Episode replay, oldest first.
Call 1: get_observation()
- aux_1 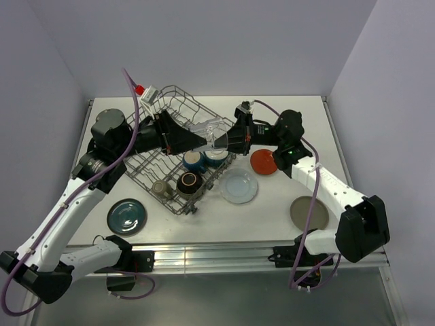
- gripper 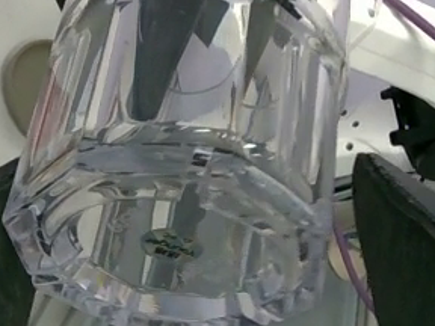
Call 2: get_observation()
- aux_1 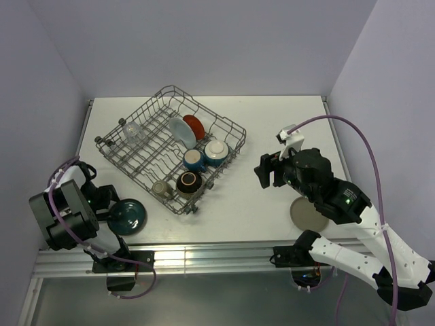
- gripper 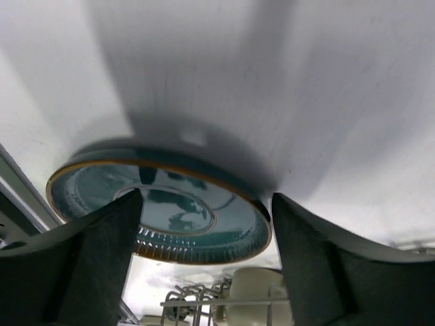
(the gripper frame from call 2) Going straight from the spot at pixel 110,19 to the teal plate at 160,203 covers 4.4 inches.
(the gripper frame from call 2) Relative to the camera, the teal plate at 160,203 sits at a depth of 6.7 inches.
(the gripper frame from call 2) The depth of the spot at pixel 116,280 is 4.4 inches.
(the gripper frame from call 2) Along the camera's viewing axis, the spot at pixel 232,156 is 5.1 inches out.
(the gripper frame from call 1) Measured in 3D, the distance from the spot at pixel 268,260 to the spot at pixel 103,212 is 1.3 inches.
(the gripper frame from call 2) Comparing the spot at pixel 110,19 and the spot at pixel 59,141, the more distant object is the spot at pixel 59,141.
